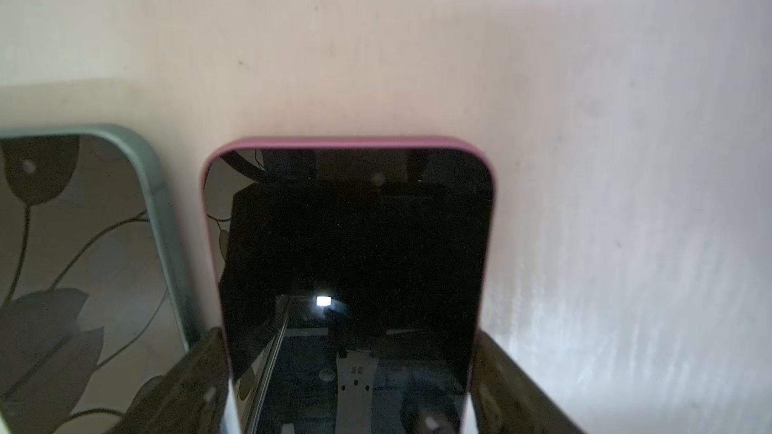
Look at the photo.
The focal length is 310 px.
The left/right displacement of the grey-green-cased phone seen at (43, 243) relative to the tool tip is 8 centimetres to the left.
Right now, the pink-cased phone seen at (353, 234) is 4 centimetres from the gripper tips.
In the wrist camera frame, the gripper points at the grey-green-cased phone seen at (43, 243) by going up.
